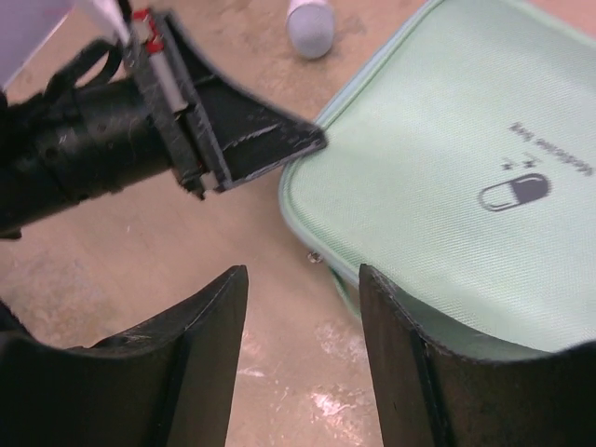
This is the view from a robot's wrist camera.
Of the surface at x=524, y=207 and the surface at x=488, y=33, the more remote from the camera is the surface at x=488, y=33.
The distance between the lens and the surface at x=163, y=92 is 18 centimetres.
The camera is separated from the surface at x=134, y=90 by 19 centimetres.
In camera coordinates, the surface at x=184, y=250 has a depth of 36 centimetres.
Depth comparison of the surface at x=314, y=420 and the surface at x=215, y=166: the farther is the surface at x=314, y=420.
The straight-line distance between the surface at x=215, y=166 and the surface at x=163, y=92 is 5 centimetres.
